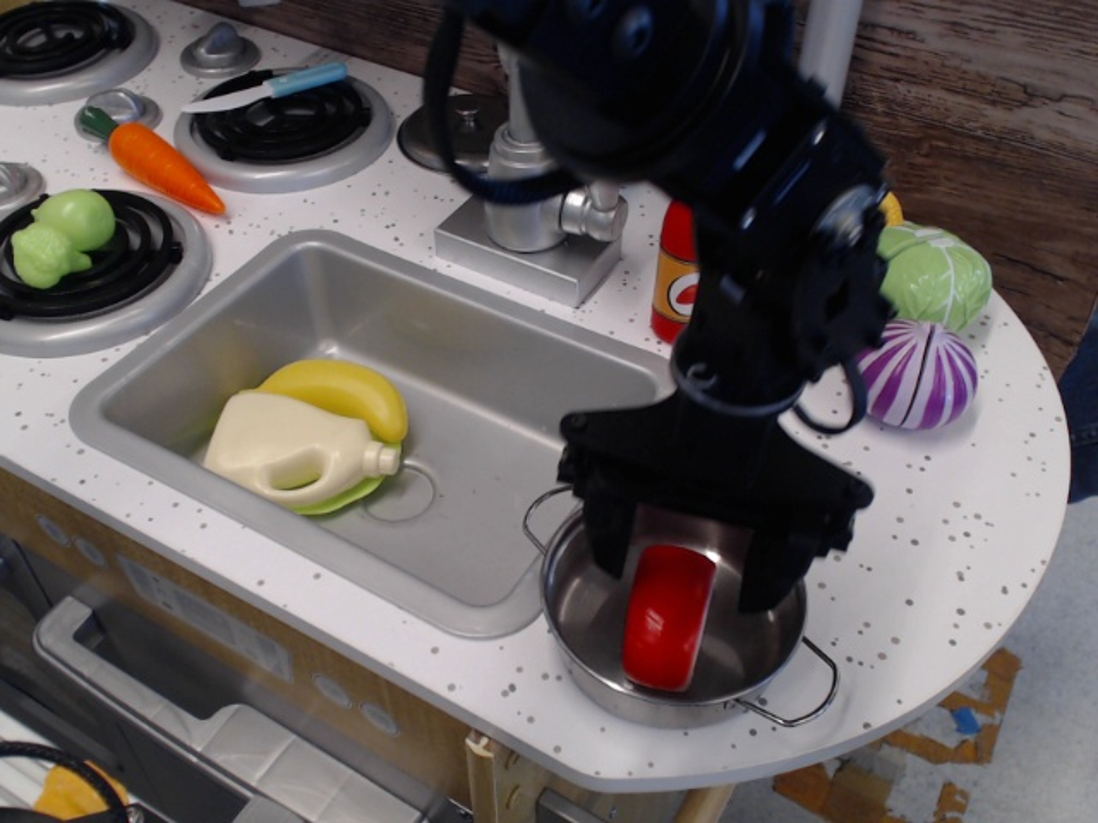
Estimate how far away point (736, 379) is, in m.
0.292
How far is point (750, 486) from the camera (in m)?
0.330
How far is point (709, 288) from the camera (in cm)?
28.6
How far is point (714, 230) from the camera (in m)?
0.289
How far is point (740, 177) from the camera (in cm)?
22.6
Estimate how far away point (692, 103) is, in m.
0.184
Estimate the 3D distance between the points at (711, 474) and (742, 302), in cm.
7.2
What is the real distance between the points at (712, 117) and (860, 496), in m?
0.181
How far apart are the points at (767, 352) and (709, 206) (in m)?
0.070
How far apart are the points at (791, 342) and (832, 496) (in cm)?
7.9
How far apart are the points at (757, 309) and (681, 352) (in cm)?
3.9
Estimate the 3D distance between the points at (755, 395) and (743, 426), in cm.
1.7
